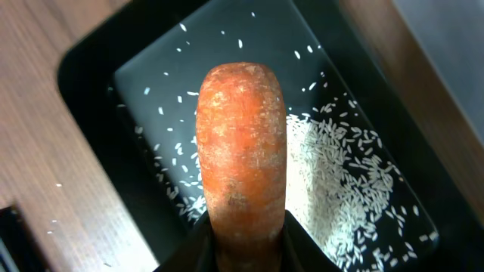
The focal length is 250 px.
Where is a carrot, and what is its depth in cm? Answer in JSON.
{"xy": [240, 112], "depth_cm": 6.0}
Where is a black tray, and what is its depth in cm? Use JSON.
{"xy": [116, 41], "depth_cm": 18.4}
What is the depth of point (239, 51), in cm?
19.1
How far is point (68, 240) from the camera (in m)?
0.228
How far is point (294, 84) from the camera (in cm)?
18.5
